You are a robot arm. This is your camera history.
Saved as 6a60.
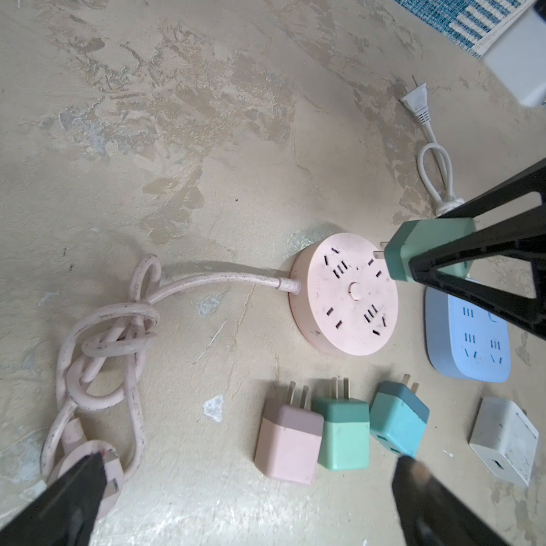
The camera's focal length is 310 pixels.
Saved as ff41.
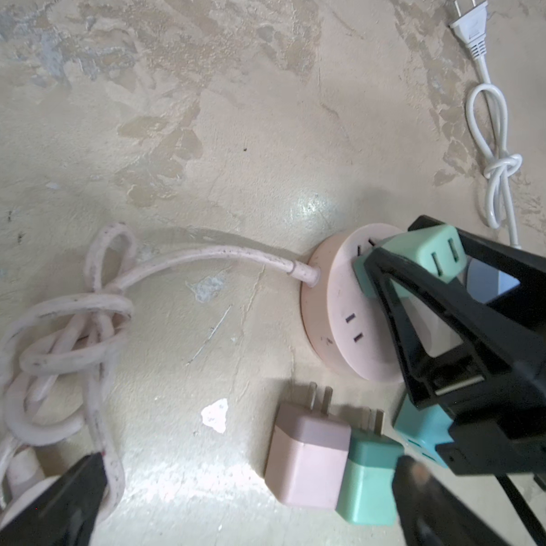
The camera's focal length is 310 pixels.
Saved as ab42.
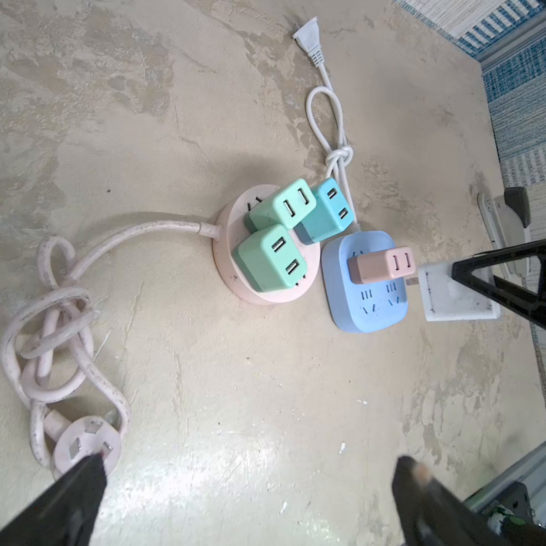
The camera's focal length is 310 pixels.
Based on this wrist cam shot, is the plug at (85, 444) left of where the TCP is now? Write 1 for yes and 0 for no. 1
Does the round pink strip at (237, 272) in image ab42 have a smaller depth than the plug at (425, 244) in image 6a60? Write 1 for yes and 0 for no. 0
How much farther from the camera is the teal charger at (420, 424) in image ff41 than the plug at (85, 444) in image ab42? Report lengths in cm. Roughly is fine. 3 cm.
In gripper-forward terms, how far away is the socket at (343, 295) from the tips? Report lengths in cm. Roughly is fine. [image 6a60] 16 cm.
